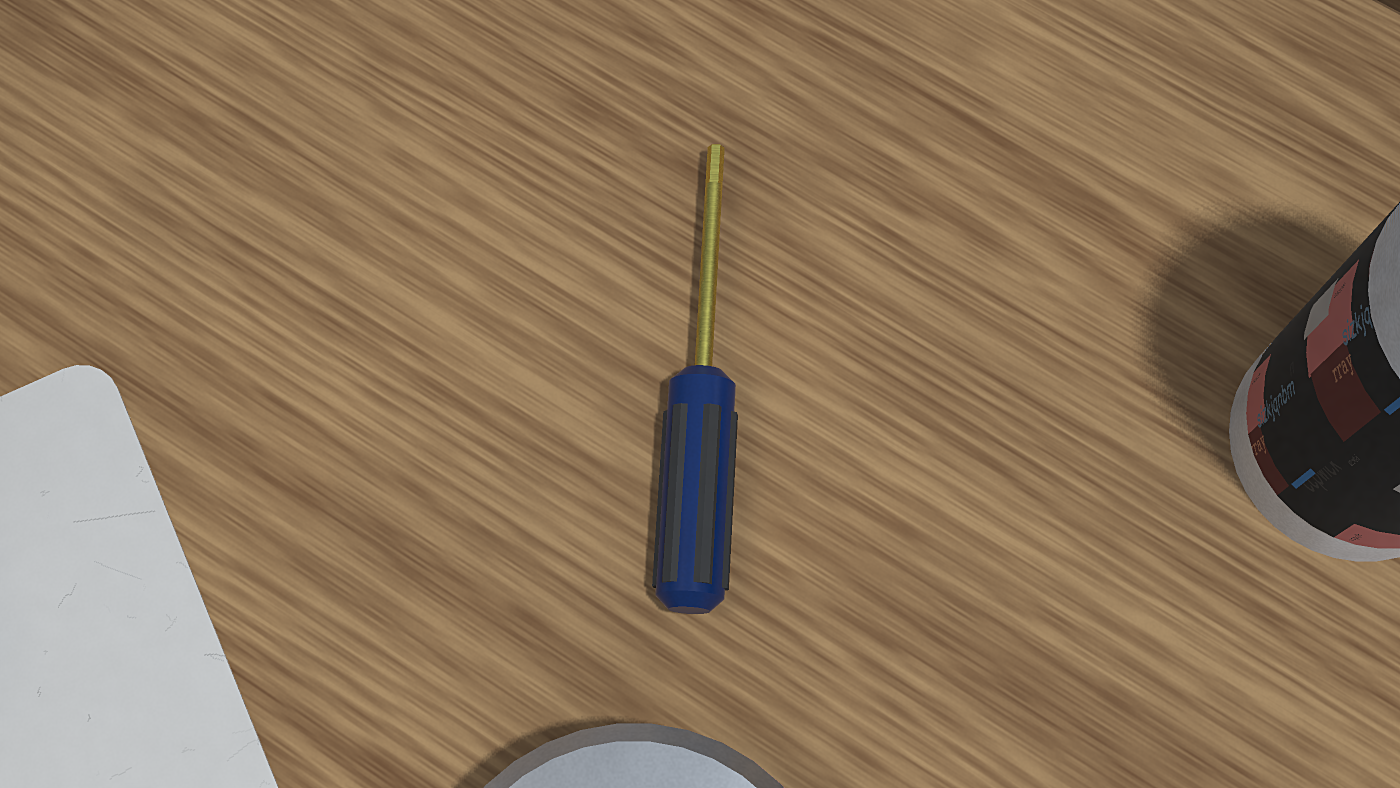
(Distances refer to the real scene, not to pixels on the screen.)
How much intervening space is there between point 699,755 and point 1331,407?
142 millimetres

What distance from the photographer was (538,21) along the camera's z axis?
1.485ft

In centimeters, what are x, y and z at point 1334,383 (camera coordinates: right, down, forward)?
(12.2, -0.2, 34.9)

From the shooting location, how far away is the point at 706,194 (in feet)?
1.406

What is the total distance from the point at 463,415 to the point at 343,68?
0.095 m

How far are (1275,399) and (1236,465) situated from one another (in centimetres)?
3.6

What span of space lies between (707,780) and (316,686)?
98 millimetres

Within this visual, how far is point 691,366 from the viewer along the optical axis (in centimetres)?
41.3

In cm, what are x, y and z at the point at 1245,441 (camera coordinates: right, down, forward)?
(12.2, 1.1, 40.7)

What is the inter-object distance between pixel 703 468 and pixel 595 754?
0.070 metres

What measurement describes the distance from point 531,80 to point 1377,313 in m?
0.214

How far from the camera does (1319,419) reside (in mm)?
361

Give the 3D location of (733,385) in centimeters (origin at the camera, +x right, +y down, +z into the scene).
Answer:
(0.8, -0.2, 41.4)

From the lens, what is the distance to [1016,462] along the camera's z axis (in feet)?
1.373

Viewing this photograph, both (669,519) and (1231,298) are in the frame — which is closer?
(669,519)

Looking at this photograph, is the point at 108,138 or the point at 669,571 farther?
the point at 108,138

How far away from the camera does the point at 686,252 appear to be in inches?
17.11

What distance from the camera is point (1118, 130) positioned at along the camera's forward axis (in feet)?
1.449

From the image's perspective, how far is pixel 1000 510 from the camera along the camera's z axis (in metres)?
0.415

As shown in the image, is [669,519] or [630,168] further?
[630,168]

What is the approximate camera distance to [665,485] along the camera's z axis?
40.6 centimetres
